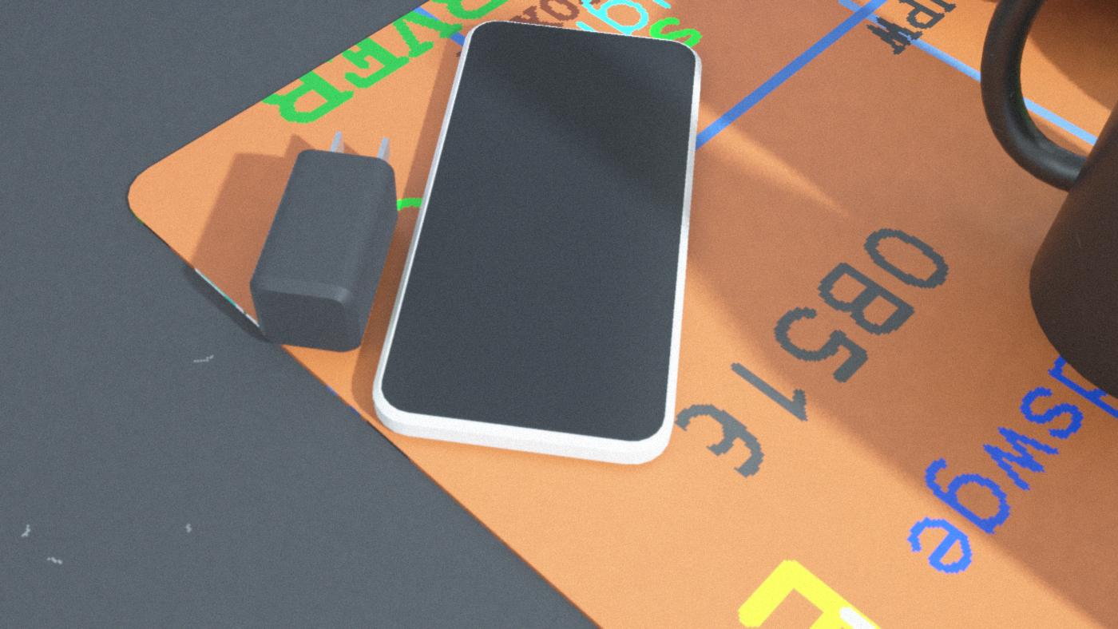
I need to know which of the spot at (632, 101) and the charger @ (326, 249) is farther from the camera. spot at (632, 101)
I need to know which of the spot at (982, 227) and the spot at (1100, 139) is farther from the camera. spot at (982, 227)
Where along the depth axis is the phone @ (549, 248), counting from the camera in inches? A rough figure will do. 13
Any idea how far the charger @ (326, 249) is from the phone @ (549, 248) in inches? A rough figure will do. 2
